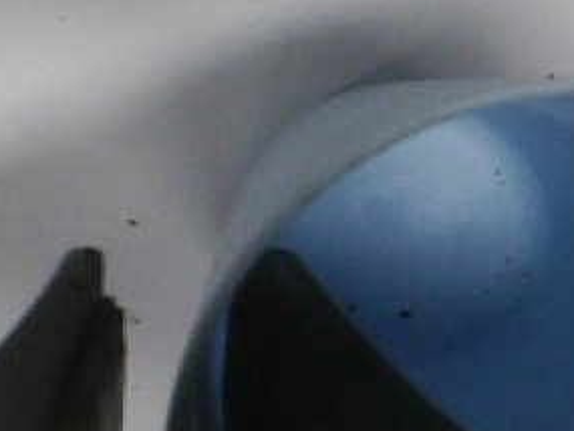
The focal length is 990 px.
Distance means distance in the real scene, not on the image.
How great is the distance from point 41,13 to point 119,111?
0.022 m

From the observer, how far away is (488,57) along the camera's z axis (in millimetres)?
176

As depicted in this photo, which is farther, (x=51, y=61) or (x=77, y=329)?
(x=51, y=61)

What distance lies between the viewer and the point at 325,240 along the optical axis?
0.180 meters

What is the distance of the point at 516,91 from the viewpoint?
6.62 inches

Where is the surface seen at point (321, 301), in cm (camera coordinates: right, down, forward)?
(0.4, 1.0, 11.6)

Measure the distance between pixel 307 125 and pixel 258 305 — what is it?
59mm

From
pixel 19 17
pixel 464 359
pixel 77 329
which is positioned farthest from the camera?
pixel 464 359

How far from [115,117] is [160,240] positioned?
2.3 centimetres

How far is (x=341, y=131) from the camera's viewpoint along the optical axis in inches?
6.69

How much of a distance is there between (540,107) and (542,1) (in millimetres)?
20

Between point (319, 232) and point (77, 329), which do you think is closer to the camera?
point (77, 329)

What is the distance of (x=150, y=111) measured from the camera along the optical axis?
169mm

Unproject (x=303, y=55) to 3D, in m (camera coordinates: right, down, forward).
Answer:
(0.003, -0.028, 0.171)

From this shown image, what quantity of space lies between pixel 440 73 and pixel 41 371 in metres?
0.106

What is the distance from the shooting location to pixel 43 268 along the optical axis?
17.2 centimetres

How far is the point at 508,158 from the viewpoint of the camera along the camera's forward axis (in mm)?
178

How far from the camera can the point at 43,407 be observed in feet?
0.273

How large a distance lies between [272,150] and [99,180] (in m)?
0.031

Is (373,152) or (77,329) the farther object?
(373,152)

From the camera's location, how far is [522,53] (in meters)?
0.177

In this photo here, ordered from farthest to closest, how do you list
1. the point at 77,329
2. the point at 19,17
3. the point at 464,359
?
the point at 464,359 > the point at 19,17 > the point at 77,329

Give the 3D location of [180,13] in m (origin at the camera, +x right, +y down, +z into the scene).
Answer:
(-0.018, -0.035, 0.166)
